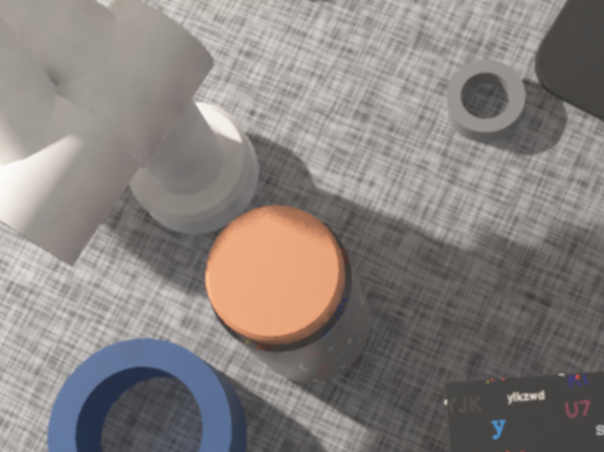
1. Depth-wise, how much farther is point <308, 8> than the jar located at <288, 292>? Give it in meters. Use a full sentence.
Measured from the camera, point <308, 8> sits behind the jar located at <288, 292> by 0.203 m.
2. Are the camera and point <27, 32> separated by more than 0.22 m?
Yes
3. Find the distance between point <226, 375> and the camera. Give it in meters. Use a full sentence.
The camera is separated from point <226, 375> by 0.678 m.
